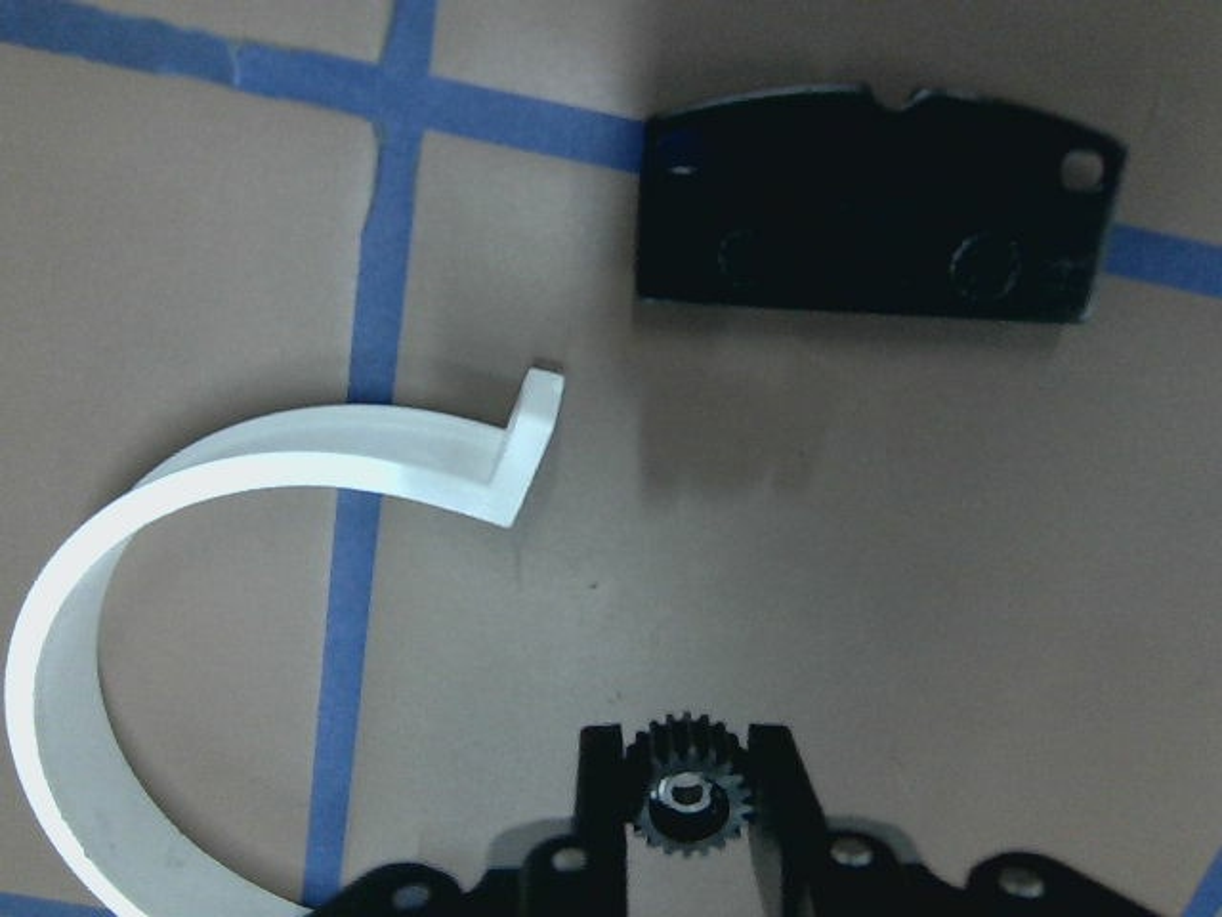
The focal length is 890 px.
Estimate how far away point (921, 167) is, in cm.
16.2
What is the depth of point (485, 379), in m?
0.19
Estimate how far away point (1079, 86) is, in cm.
16.6
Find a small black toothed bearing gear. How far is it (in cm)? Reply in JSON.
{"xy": [694, 793], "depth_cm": 13.8}
